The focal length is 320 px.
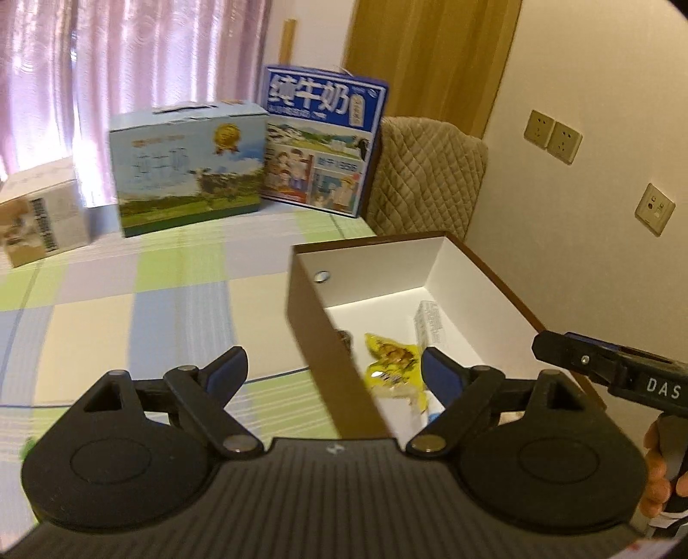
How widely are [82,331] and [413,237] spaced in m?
0.48

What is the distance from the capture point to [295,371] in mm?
369

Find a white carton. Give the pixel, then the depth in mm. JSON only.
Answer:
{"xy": [430, 323], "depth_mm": 411}

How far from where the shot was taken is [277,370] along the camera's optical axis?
36.7cm

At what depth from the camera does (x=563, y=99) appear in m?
0.57

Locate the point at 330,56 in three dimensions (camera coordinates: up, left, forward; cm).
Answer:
(49.5, 1.2, 61.0)

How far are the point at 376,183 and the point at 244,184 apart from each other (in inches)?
12.56

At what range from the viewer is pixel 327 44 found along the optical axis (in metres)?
0.61

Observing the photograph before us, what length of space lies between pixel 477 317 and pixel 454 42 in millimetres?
672

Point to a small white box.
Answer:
[41,215]

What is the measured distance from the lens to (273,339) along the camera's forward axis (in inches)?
15.73

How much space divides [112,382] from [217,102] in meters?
0.57

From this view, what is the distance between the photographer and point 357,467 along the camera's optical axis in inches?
2.16

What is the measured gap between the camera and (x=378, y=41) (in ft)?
1.82

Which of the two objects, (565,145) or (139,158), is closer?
(139,158)

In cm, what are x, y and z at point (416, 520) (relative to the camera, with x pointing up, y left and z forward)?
(-4.1, -1.3, 4.0)

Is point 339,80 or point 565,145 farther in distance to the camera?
point 565,145

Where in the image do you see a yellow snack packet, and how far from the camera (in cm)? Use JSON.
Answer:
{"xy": [394, 357], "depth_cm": 38.4}

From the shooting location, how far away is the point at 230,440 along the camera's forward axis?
0.06 meters
